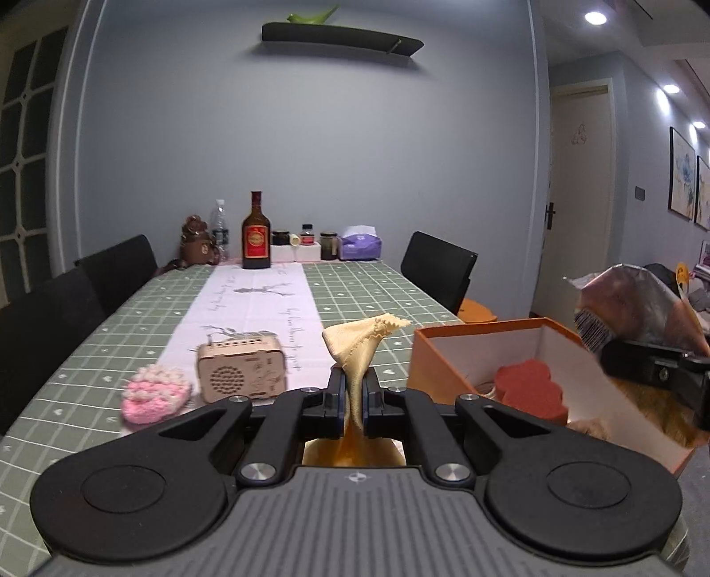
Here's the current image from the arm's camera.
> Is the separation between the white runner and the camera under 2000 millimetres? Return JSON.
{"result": true}
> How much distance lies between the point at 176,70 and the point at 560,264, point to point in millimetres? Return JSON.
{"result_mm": 2933}
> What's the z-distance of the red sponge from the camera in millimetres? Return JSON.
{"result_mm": 338}
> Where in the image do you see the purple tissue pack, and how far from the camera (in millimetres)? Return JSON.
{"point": [360, 247], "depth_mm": 1182}
